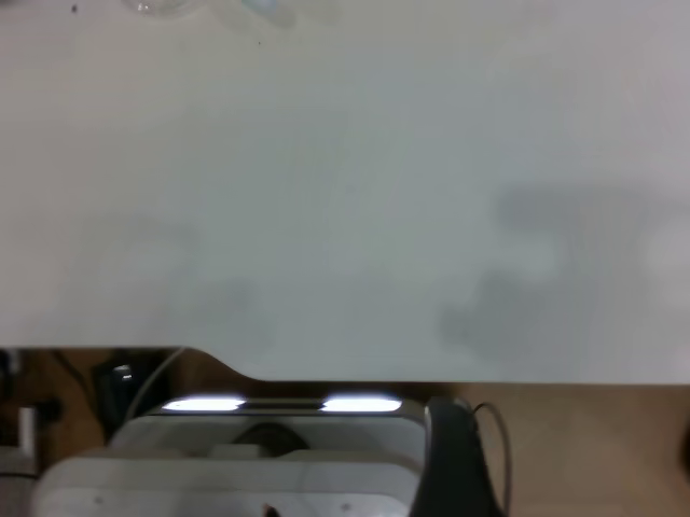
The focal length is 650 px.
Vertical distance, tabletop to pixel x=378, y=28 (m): 0.000
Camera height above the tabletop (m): 0.436
